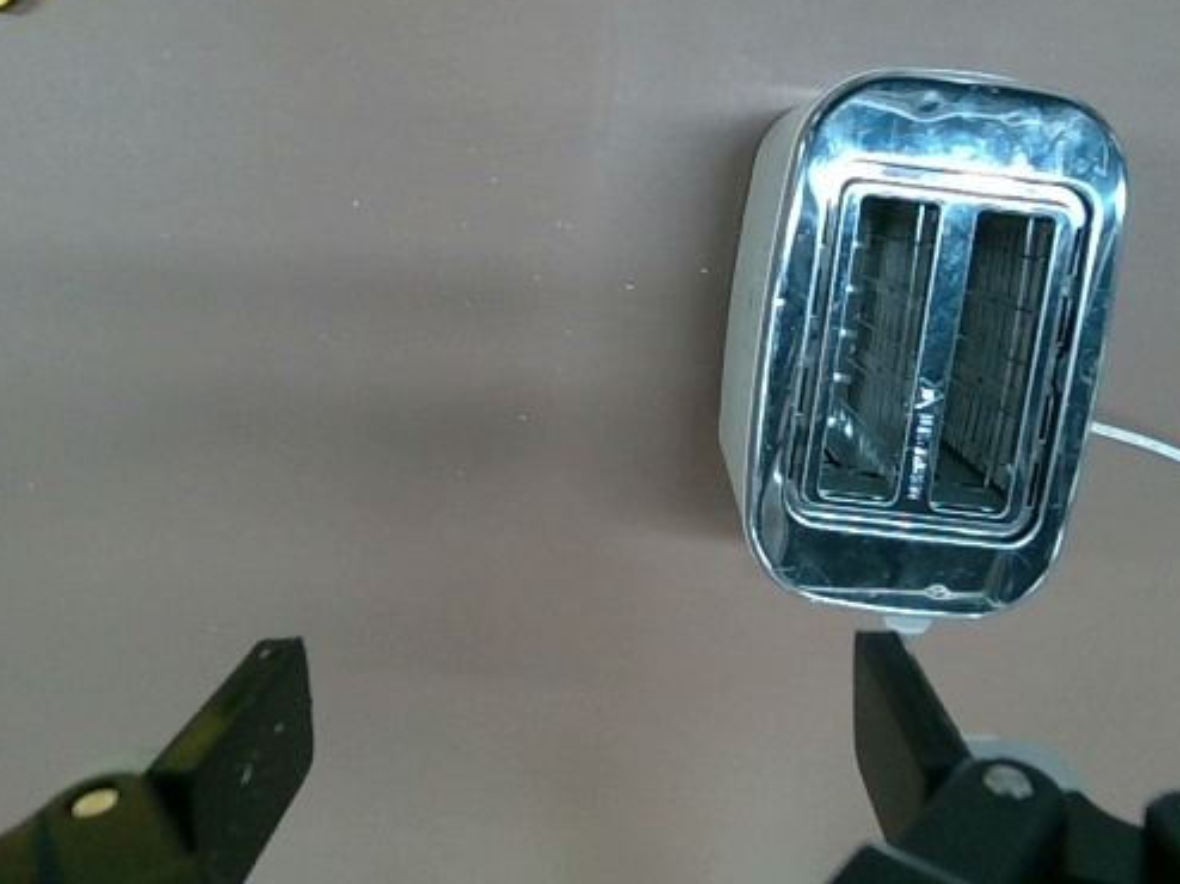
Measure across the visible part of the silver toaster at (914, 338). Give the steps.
Actual span ≈ 24.3 cm
Edges: (870, 608), (958, 75)
Span in pixels = √((958 - 870)² + (608 - 75)²) = 540 px
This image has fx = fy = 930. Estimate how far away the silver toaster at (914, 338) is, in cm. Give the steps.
Distance from the camera = focal length × actual span / span in pixels = 930 × 24.3 / 540 = 41.9 cm
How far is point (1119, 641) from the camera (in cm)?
61.6
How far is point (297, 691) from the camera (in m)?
0.15
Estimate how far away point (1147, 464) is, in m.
0.60
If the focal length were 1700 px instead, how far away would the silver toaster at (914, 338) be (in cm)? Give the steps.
Distance from the camera = focal length × actual span / span in pixels = 1700 × 24.3 / 540 = 76.5 cm
